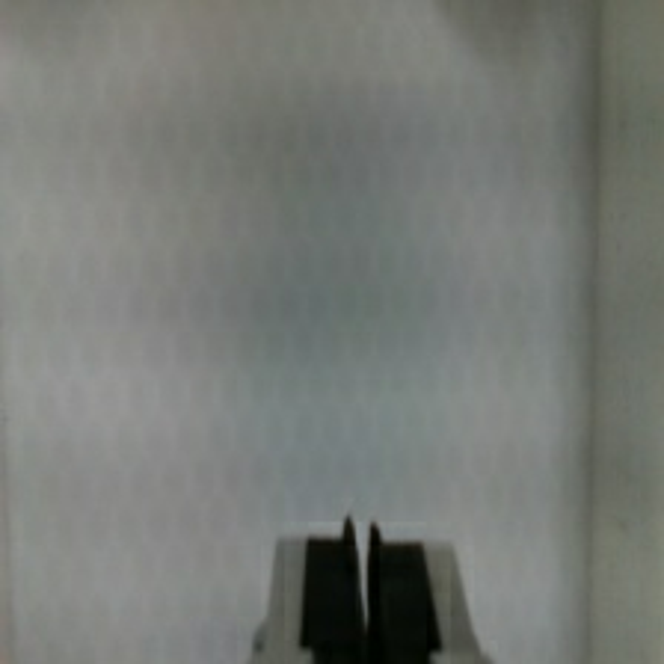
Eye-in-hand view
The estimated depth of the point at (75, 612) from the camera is 117 millimeters.
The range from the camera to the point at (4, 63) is 110 millimeters.
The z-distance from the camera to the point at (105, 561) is 118 millimeters.
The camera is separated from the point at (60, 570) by 116 millimeters.
